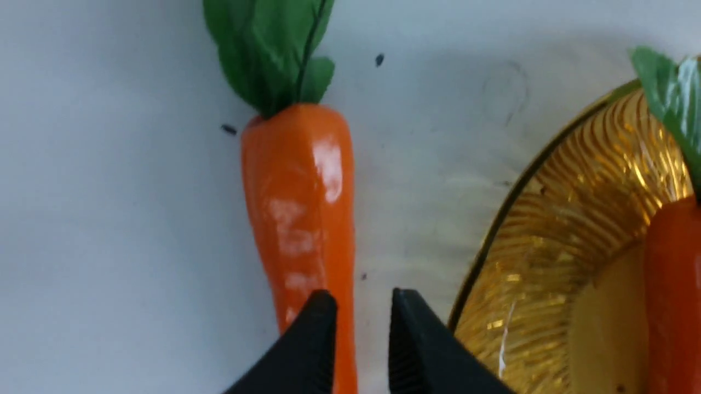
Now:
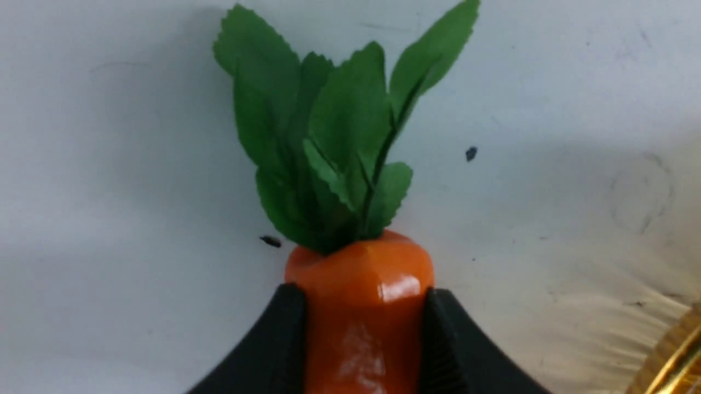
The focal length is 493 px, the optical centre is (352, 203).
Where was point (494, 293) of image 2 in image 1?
[396, 173]
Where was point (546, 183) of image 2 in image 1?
[433, 87]
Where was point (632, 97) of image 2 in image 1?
[496, 21]
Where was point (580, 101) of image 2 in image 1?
[456, 24]
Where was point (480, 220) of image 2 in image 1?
[384, 116]
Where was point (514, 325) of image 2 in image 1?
[412, 197]
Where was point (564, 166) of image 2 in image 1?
[446, 74]
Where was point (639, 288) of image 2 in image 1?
[506, 169]
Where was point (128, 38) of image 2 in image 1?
out of view
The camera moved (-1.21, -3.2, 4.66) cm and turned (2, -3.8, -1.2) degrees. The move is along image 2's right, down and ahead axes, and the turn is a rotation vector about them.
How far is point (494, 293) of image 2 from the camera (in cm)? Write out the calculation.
In image 1: (396, 173)
Lens distortion: small
Corrected for the turn = (396, 173) rotated by (-2, 3.8, 1.2) degrees = (430, 191)
Disparity in y = 191 - 293 = -102 px
Pixels from centre = 191 - 203 = -12 px
Depth = (focal length * move down - pixels from centre * move ahead) / disparity = (493 * (-3.2) - (-12) * 4.66) / (-102) = (-1577.6 - (-55.92)) / (-102) = -1521.68 / (-102) = 14.9 cm
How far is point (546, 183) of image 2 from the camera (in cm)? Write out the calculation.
In image 1: (433, 87)
Lens distortion: small
Corrected for the turn = (433, 87) rotated by (-2, 3.8, 1.2) degrees = (469, 106)
Disparity in x = 469 - 546 = -77 px
Pixels from centre = 469 - 352 = 117 px
Depth = (focal length * move right - pixels from centre * move ahead) / disparity = (493 * (-1.21) - 117 * 4.66) / (-77) = (-596.53 - 545.22) / (-77) = -1141.75 / (-77) = 14.8 cm
